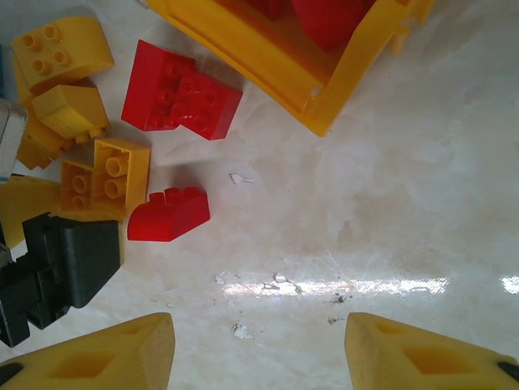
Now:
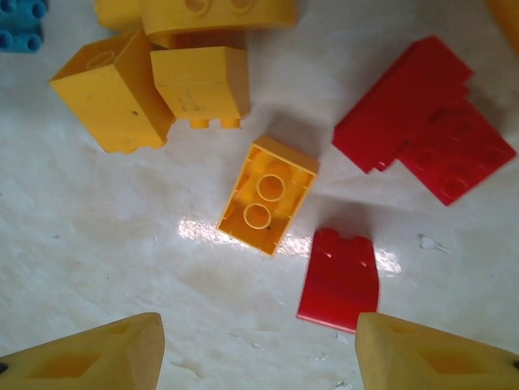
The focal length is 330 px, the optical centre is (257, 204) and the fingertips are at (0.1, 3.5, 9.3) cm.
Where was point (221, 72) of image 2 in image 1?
[63, 99]
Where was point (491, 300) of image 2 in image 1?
[299, 211]
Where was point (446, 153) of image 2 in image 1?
[189, 104]
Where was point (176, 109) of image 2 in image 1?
[58, 130]
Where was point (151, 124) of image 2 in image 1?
[42, 141]
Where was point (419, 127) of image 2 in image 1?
[153, 93]
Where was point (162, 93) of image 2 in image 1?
[44, 122]
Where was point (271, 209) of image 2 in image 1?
[117, 182]
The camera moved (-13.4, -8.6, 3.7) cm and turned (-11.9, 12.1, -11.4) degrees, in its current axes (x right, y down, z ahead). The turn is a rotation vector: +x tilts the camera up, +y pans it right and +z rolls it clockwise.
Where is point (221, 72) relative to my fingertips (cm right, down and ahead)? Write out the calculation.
In image 1: (63, 99)
Lens distortion: small
With the camera's turn undone = (63, 99) rotated by (11.9, -12.1, 11.4) degrees = (-37, -68)
Parallax in x = -37 − 221 = -258 px
Pixels from centre = -37 − 257 = -294 px
Depth = (focal length × move right − pixels from centre × move ahead) ÷ parallax = (330 × (-13.4) − (-294) × 3.7) ÷ (-258) = (-4422 − (-1087.8)) ÷ (-258) = -3334.2 ÷ (-258) = 12.9 cm
Right of the camera = (x − centre x) × depth ÷ focal length = (221 − 257) × 12.9 ÷ 330 = -1.4 cm
Down from the camera = (y − centre y) × depth ÷ focal length = (72 − 204) × 12.9 ÷ 330 = -5.2 cm
From the fingertips = (right, down, depth) − fingertips = (-1.4, -5.2, 12.9) − (0.1, 3.5, 9.3) = (-1.5, -8.7, 3.6) cm
If I closed now, would that point be between the fingertips? no
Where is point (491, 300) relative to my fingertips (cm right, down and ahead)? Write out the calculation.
In image 1: (299, 211)
Lens distortion: small
With the camera's turn undone = (299, 211) rotated by (11.9, -12.1, 11.4) degrees = (234, 143)
Parallax in x = 234 − 491 = -257 px
Pixels from centre = 234 − 257 = -23 px
Depth = (focal length × move right − pixels from centre × move ahead) ÷ parallax = (330 × (-13.4) − (-23) × 3.7) ÷ (-257) = (-4422 − (-85.1)) ÷ (-257) = -4336.9 ÷ (-257) = 16.9 cm
Right of the camera ≈ 12.2 cm
Down from the camera ≈ 4.9 cm
From the fingertips = (right, down, depth) − fingertips = (12.2, 4.9, 16.9) − (0.1, 3.5, 9.3) = (12.1, 1.4, 7.6) cm
If I closed now, would that point be between the fingertips? no
